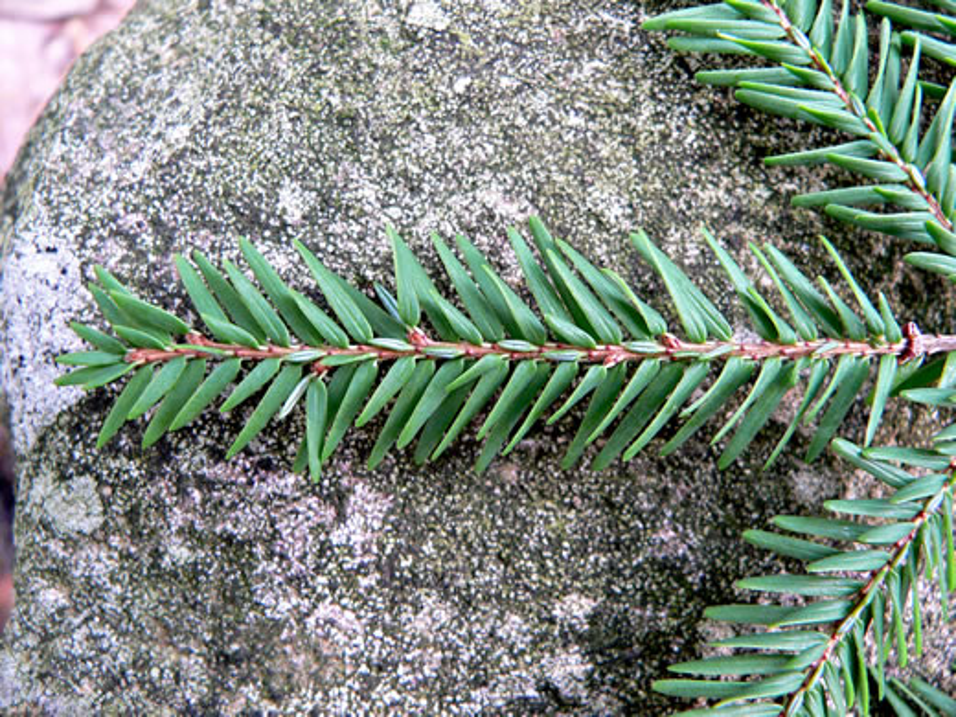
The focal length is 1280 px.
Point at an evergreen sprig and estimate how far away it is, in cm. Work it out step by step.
Position in the image: (499, 352)
Edges: (65, 359), (955, 344)
Size in the image = √((955 - 65)² + (359 - 344)²) = 890 px
Real size ≈ 12.0 cm
Depth = focal length × real size / size in the image = 1280 × 12.0 / 890 = 17.3 cm
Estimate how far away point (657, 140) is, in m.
0.19
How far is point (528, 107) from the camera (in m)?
0.19
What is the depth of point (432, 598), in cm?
18.7
